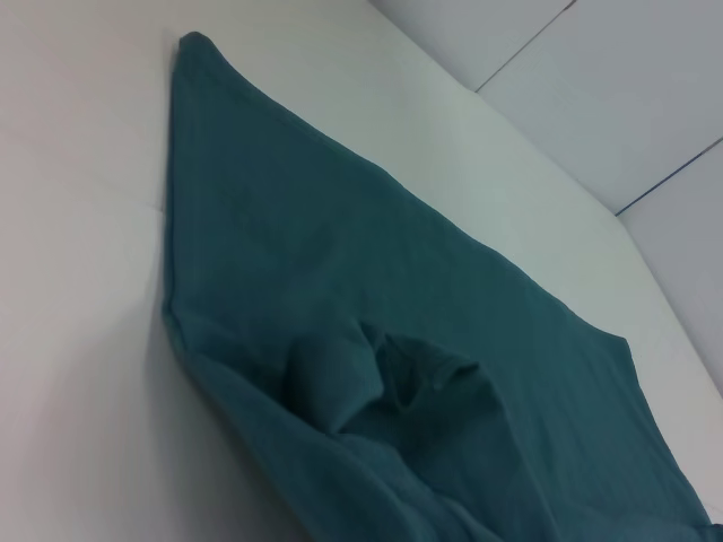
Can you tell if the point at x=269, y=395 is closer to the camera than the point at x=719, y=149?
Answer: yes
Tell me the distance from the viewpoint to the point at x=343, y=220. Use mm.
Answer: I'd say 442 mm.
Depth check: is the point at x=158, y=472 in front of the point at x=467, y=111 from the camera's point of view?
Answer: yes
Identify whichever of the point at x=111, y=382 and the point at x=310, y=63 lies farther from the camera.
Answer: That would be the point at x=310, y=63.
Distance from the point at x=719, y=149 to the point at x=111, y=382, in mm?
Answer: ~1040 mm
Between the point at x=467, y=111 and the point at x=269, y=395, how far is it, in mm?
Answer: My estimate is 637 mm.
